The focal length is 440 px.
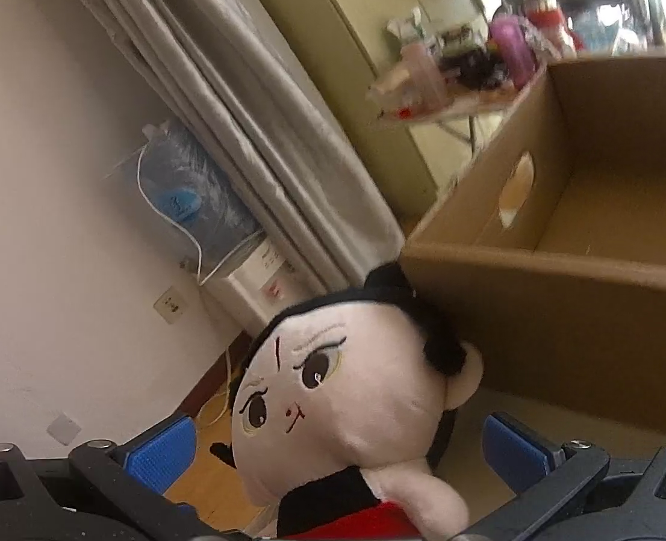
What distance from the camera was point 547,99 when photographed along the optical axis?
0.339m

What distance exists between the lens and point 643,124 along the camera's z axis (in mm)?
303

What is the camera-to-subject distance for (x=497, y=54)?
2.681 feet

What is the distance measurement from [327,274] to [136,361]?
604 mm

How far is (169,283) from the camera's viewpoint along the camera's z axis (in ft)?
3.821

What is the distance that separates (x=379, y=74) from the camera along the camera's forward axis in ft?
3.598

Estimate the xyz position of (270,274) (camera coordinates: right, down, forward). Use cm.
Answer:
(-16.7, 1.0, 117.6)

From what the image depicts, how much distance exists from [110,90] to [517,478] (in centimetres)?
116.7

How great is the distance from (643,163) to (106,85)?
1.114 m

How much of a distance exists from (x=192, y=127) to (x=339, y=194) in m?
0.403

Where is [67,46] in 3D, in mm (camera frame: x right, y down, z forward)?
(-661, -572, 862)

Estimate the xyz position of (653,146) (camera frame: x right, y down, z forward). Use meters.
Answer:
(0.282, -0.115, 0.307)

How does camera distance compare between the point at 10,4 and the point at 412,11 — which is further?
the point at 412,11

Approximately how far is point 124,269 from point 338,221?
1.902 ft

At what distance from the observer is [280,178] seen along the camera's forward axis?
103.1cm

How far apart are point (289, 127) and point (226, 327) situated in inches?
24.06

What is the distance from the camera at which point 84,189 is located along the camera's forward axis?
983 millimetres

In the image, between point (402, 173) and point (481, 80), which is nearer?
point (481, 80)

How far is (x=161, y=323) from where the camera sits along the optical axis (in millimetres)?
1191

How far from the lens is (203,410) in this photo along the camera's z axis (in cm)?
134.2
